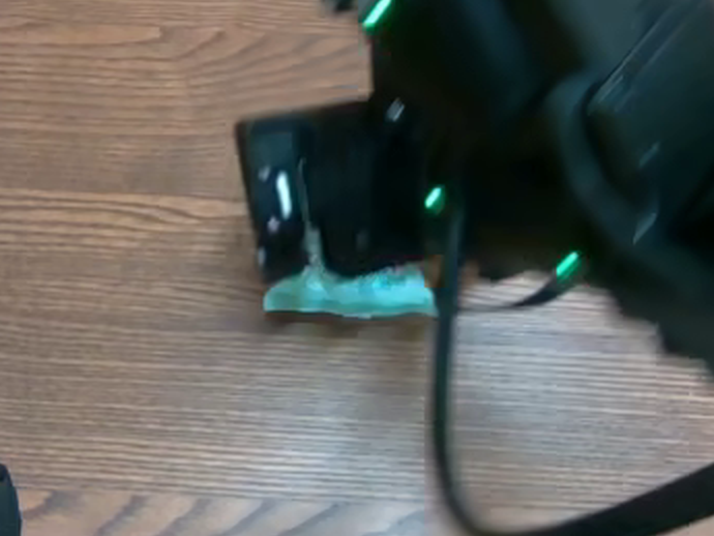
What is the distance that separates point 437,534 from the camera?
31.7 centimetres

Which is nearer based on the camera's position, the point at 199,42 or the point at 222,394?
the point at 222,394

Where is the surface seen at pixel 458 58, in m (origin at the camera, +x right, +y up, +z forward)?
(0.024, 0.050, 0.159)

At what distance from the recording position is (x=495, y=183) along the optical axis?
0.190m

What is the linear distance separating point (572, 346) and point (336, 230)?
0.553ft

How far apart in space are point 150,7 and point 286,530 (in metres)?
0.335

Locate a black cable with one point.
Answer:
(570, 534)

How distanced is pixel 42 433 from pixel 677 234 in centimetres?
30.3

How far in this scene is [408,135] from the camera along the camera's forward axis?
236mm

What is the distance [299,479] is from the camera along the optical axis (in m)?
0.325

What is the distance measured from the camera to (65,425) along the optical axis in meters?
0.332

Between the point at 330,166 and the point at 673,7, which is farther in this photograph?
the point at 330,166

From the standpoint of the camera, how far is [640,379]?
350 millimetres

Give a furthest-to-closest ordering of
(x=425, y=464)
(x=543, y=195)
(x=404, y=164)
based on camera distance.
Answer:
(x=425, y=464) → (x=404, y=164) → (x=543, y=195)

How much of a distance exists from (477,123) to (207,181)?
0.249m

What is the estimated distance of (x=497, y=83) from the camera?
0.518 ft

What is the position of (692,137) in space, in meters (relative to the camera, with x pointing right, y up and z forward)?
(0.075, 0.029, 0.149)

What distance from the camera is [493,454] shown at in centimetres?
33.3
